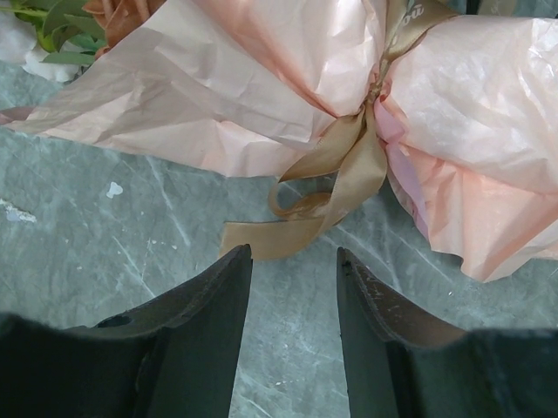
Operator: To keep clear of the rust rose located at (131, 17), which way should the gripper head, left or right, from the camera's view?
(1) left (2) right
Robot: (2) right
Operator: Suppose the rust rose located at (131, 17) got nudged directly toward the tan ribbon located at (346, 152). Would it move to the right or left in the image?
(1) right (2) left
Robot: (1) right
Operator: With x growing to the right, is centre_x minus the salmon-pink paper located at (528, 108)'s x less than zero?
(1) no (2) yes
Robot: (2) yes
